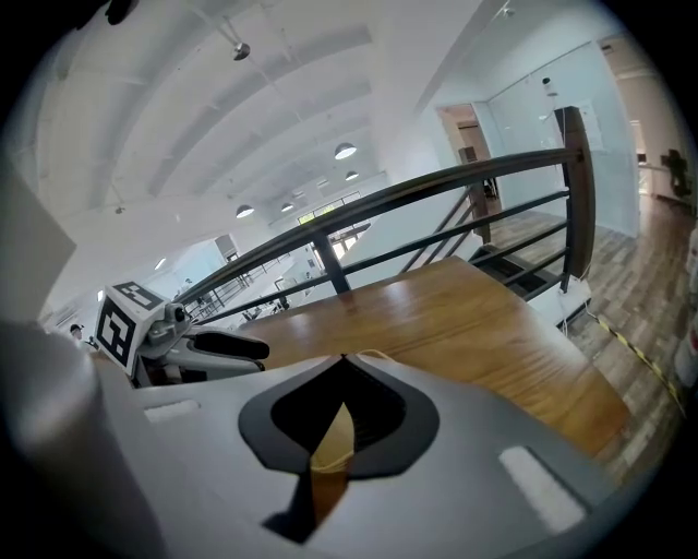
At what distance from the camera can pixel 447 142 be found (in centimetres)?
206.7

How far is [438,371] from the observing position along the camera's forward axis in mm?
215

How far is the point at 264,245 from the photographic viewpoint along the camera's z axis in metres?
0.623

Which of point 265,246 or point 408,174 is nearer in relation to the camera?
point 265,246

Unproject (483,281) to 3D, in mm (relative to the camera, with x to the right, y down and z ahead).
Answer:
(332, 10, 340)

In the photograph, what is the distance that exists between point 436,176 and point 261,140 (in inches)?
166.33

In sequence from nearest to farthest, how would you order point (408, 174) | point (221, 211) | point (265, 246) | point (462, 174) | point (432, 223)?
point (462, 174), point (265, 246), point (432, 223), point (408, 174), point (221, 211)

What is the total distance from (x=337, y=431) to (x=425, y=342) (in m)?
0.207

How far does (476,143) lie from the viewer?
2307 mm

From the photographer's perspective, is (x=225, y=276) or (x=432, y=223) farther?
(x=432, y=223)

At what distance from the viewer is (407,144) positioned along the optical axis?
2788mm

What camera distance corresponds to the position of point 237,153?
283.5 cm

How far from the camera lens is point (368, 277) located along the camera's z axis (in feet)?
6.968

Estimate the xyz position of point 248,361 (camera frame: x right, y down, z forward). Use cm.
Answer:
(-10.3, 8.7, 14.5)

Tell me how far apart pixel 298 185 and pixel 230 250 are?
3.260m

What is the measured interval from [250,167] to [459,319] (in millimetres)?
5146

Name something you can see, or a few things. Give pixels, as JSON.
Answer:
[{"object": "container", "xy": [331, 441]}]

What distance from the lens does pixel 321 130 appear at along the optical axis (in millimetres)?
3197
